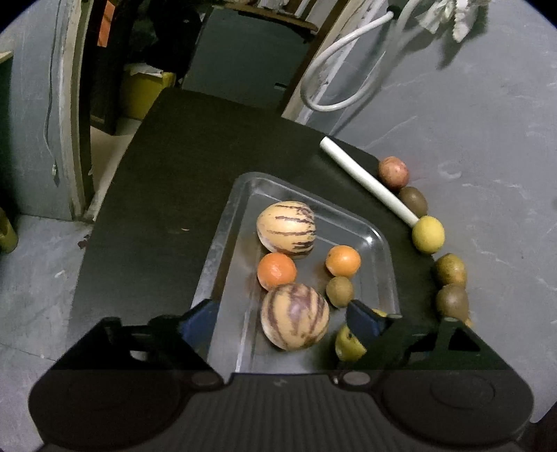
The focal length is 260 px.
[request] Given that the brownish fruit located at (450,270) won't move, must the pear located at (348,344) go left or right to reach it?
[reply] Right.
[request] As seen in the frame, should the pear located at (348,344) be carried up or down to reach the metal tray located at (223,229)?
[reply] Up.
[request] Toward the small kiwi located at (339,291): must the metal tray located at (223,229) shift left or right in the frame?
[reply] Right.
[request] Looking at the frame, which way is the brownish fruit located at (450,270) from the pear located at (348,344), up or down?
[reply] Up.
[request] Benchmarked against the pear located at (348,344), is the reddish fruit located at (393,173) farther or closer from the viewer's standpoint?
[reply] Farther.
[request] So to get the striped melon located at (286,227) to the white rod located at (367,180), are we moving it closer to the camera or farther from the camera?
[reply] Farther.
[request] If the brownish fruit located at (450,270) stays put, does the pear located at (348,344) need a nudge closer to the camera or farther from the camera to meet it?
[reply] Farther.
